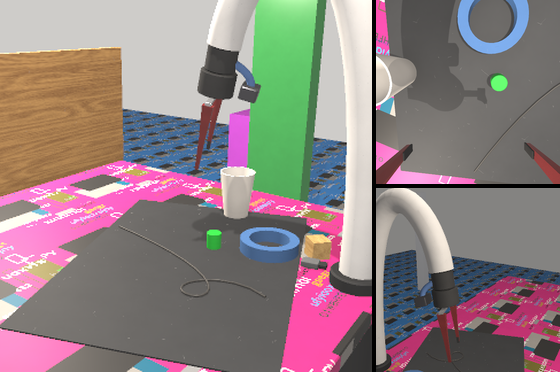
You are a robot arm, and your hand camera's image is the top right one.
[INFO] the cylinder seen at 498,82 observed depth: 24.9 centimeters
[INFO] depth to pixel 482,133: 30.8 centimeters
[INFO] Euclidean pixel 377,7–the cylinder seen at 498,82: 26.0 centimeters
[INFO] distance from camera to pixel 515,91: 28.0 centimeters
[INFO] range offset pixel 552,160 behind pixel 531,43: 4.9 centimeters
